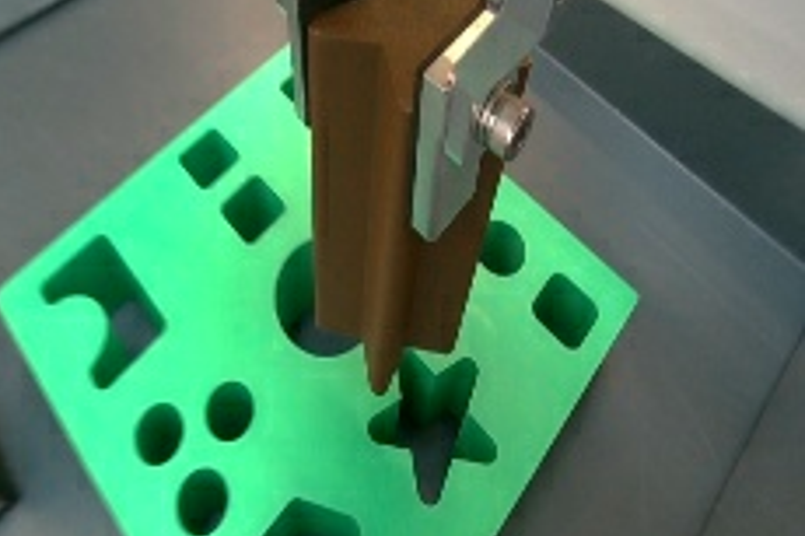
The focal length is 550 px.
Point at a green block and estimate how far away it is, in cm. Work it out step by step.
Location: (215, 422)
Endpoints: (51, 246), (499, 527)
Span in the image = √((499 - 51)² + (527 - 246)²) = 529 px
Physical span ≈ 24.6 cm
Depth = focal length × physical span / span in the image = 550 × 24.6 / 529 = 25.6 cm
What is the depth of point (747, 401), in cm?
30.6
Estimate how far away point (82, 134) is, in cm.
38.9
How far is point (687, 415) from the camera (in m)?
0.30
